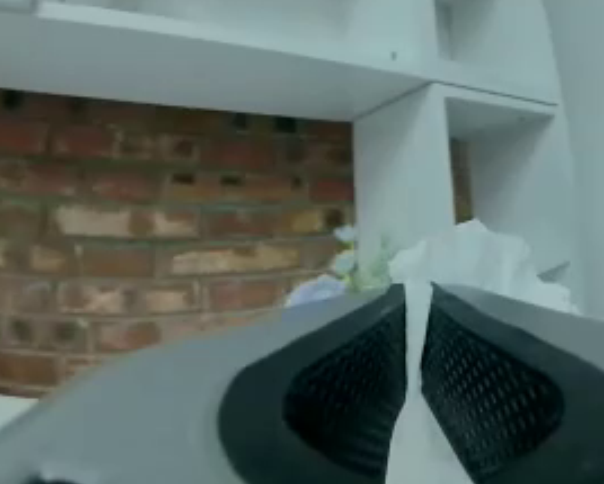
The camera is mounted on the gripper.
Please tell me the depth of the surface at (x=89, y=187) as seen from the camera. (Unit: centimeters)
about 50.6 centimeters
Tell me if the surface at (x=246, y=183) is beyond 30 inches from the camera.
nope
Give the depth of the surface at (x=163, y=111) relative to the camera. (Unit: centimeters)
about 51.9 centimeters
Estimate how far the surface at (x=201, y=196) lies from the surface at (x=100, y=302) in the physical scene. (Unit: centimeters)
about 22.4 centimeters
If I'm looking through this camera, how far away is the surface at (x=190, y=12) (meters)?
about 0.448 meters
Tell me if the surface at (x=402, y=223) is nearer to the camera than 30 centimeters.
nope
